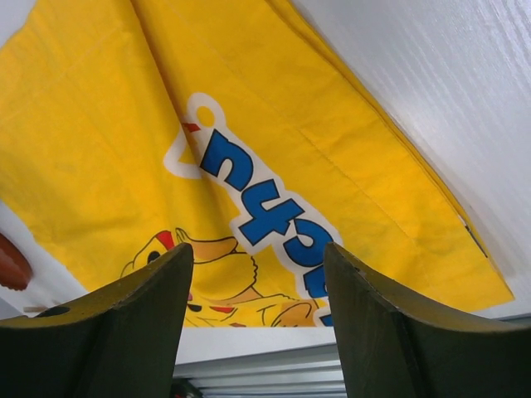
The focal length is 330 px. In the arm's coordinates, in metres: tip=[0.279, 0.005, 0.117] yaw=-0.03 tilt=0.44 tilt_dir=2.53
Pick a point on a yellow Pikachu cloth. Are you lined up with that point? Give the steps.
Yellow Pikachu cloth: pixel (164, 123)
Spot straight below the gripper: (313, 149)
Gap right in the picture ≈ -0.109 m
Gap up in the picture ≈ 0.008 m
Picture right, in the arm's axes = (cos(yaw), sin(yaw)) = (cos(-0.03), sin(-0.03)) = (1.000, -0.030)
Picture up, in the arm's axes = (-sin(yaw), cos(yaw)) = (0.030, 1.000)
Move = gap right * picture right + gap up * picture up = -0.109 * (1.000, -0.030) + 0.008 * (0.030, 1.000) = (-0.109, 0.011) m
Goal = tip + move = (0.279, 0.005) + (-0.109, 0.011) = (0.170, 0.016) m
Distance to move = sqrt((-0.109)^2 + 0.011^2) = 0.110 m
Lined up (within 0.02 m)? 0.110 >= 0.02, so no
